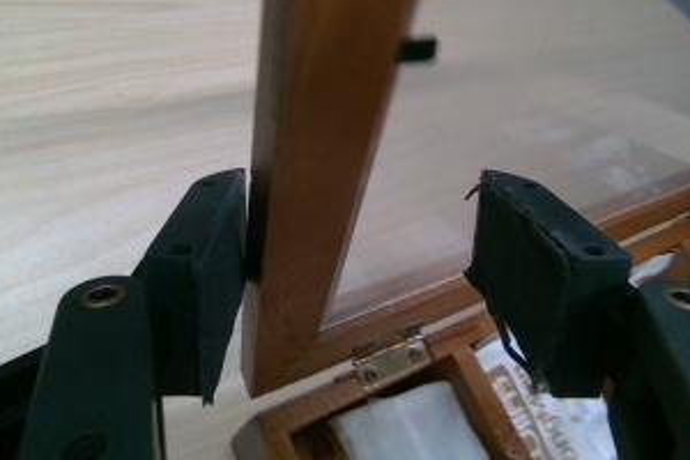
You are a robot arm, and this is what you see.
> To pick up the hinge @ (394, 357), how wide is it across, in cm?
1.1 cm
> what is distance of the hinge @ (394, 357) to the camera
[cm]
14.6 cm
